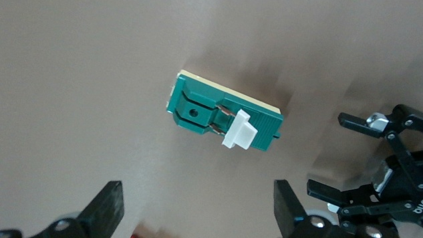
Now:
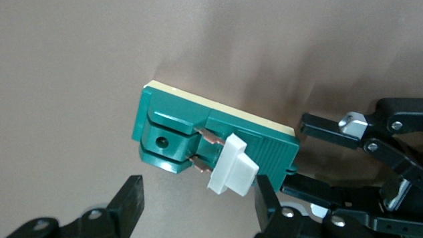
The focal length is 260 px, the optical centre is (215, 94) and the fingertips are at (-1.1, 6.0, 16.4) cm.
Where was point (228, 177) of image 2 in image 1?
[236, 137]
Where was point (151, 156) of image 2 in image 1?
[184, 121]
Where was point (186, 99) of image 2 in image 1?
[207, 85]
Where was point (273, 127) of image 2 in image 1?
[266, 107]
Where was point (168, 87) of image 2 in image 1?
[193, 75]
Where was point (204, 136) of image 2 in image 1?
[221, 110]
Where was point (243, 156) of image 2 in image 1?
[247, 123]
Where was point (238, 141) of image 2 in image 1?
[244, 114]
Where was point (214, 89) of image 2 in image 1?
[226, 79]
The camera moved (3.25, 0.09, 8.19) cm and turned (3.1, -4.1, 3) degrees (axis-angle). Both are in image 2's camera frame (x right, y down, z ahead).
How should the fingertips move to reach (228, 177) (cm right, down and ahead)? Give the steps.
Match in image 1: (236, 137)
Lens distortion: small
Corrected for the turn = (236, 137) rotated by (-3.1, 4.1, -3) degrees = (258, 150)
Parallax in x = 258 − 228 = 30 px
Pixels from centre = 258 − 215 = 43 px
Depth = (focal length × move right − pixels from centre × move ahead) / parallax = (260 × 3.25 − 43 × 8.19) / 30 = (845 − 352.17) / 30 = 492.83 / 30 = 16.4 cm
Right of the camera = (x − centre x) × depth / focal length = (228 − 215) × 16.4 / 260 = 0.8 cm
Down from the camera = (y − centre y) × depth / focal length = (177 − 94) × 16.4 / 260 = 5.2 cm
Offset = (right, down, depth) − fingertips = (0.8, 5.2, 16.4) − (-1.1, 6.0, 16.4) = (1.9, -0.8, 0.0) cm
Would the fingertips close on that exact spot? yes
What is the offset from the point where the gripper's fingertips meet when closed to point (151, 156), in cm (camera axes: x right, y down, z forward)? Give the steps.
Match in image 1: (184, 121)
Lens distortion: small
Corrected for the turn = (184, 121) rotated by (-3.1, 4.1, -3) degrees = (204, 136)
Parallax in x = 204 − 151 = 53 px
Pixels from centre = 204 − 215 = -11 px
Depth = (focal length × move right − pixels from centre × move ahead) / parallax = (260 × 3.25 − (-11) × 8.19) / 53 = (845 − (-90.09)) / 53 = 935.09 / 53 = 17.6 cm
Right of the camera = (x − centre x) × depth / focal length = (151 − 215) × 17.6 / 260 = -4.3 cm
Down from the camera = (y − centre y) × depth / focal length = (156 − 94) × 17.6 / 260 = 4.2 cm
Offset = (right, down, depth) − fingertips = (-4.3, 4.2, 17.6) − (-1.1, 6.0, 16.4) = (-3.2, -1.8, 1.2) cm
Would the fingertips close on that exact spot? maybe
